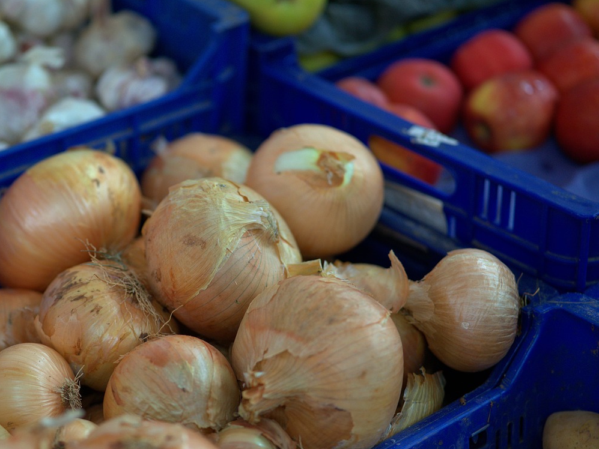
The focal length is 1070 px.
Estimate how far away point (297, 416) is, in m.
0.522
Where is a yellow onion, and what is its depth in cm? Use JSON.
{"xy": [320, 365], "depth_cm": 50.5}
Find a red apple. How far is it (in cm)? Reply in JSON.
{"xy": [510, 111], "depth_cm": 82.8}
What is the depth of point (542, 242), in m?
0.630
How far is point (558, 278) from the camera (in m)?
0.629
